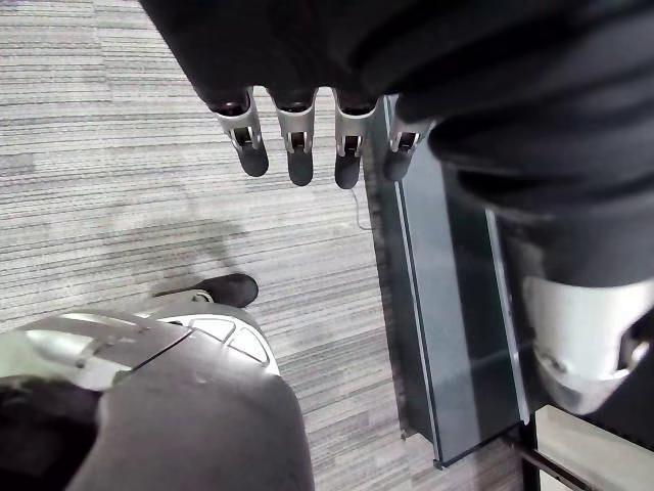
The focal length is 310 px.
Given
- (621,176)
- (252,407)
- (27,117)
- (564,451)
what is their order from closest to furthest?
(621,176)
(252,407)
(27,117)
(564,451)

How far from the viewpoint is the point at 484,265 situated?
0.650 meters

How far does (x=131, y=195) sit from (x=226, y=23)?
22.70 inches

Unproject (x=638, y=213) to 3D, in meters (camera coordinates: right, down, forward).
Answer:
(0.061, -0.008, 0.063)

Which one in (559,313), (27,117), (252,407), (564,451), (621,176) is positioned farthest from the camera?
(564,451)

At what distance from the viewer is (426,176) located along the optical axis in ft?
1.962

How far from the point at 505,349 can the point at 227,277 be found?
0.592 metres

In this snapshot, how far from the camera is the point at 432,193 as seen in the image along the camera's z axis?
0.603 m

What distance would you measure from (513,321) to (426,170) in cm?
37.9

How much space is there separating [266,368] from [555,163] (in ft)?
0.687

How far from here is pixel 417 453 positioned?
2.493ft

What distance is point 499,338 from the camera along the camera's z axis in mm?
663

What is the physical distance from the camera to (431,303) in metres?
0.600

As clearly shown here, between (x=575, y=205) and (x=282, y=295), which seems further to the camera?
(x=282, y=295)

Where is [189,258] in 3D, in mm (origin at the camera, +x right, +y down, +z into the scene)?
(-269, 7, 569)

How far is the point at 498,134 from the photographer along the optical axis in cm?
6.3

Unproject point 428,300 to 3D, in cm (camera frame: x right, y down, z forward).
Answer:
(17.5, 8.7, 59.7)

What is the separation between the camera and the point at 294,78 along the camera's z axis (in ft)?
0.255

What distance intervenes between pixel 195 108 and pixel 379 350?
0.619m

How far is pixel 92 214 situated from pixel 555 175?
63.6cm

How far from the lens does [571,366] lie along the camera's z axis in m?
0.103

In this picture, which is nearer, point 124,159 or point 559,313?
point 559,313
